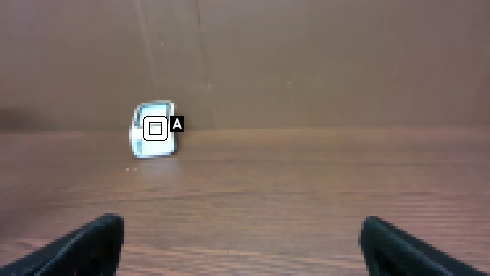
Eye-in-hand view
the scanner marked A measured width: 0.094 m
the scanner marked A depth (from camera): 0.517 m
